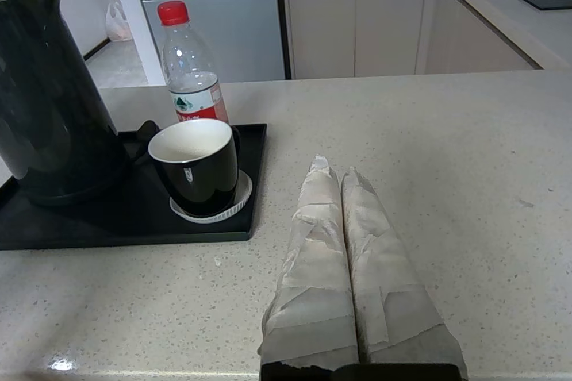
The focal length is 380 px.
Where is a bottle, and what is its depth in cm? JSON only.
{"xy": [191, 69], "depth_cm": 44.0}
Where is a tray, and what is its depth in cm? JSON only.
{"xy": [111, 230], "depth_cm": 43.7}
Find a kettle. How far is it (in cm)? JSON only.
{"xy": [25, 97], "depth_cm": 39.7}
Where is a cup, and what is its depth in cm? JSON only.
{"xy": [196, 164], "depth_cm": 37.3}
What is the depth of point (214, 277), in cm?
38.5
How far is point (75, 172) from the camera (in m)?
0.464
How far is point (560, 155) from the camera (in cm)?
49.6
